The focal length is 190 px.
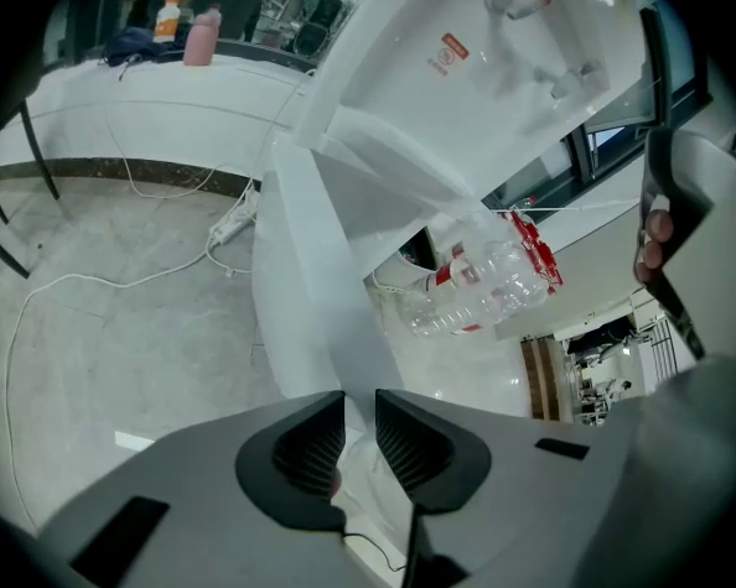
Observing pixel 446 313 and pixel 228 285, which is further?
pixel 446 313

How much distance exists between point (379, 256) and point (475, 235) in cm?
43.9

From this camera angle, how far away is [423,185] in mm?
223

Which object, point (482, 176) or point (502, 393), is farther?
point (502, 393)

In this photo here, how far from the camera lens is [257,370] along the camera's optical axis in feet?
1.28

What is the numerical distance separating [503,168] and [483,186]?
0.04m

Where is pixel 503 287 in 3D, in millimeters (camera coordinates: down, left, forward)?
(-19, -379, 459)

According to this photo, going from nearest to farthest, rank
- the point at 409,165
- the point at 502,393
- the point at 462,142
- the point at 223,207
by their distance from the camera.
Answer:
1. the point at 409,165
2. the point at 462,142
3. the point at 223,207
4. the point at 502,393

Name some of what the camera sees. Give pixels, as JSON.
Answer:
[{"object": "white cabinet door", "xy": [301, 291]}]

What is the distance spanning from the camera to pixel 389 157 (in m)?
0.18

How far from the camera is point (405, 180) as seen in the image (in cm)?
21.7

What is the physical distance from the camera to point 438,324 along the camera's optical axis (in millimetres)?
613

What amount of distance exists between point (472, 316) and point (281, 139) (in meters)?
0.58

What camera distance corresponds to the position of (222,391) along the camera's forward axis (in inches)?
12.94

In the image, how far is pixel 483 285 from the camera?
1.617ft

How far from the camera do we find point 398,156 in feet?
0.56

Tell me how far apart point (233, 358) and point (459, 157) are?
0.59 meters

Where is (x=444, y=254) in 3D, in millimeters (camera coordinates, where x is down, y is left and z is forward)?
(-182, -348, 816)
